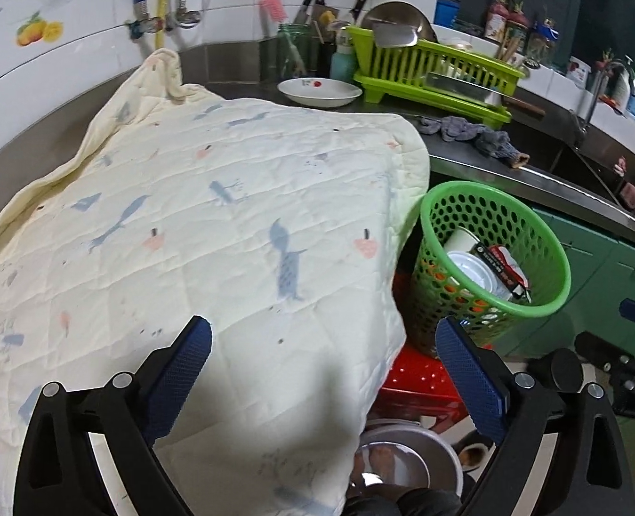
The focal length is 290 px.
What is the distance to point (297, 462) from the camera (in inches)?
5.87

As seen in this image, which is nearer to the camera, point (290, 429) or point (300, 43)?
point (290, 429)

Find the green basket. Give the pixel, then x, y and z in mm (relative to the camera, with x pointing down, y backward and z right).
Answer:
(494,198), at (-102, -448, 319)

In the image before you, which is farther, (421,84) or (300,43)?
(300,43)

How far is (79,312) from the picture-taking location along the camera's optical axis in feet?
0.642

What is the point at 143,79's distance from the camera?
421mm

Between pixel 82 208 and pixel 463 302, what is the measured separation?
514 mm

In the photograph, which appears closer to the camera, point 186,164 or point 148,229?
point 148,229

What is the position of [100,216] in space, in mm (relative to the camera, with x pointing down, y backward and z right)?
(-45, -279, -265)

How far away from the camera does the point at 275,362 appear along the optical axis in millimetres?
195

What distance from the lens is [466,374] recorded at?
8.5 centimetres

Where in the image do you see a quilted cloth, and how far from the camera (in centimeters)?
(180, 217), 28.5 centimeters

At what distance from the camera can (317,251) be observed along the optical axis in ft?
0.876

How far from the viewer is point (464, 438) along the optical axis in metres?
0.765

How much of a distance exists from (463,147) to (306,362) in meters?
0.501

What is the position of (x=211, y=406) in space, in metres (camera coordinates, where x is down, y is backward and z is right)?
(0.101, -0.169, -0.072)

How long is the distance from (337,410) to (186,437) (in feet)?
0.342

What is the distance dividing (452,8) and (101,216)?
1031 mm

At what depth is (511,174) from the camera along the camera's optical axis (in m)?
0.440
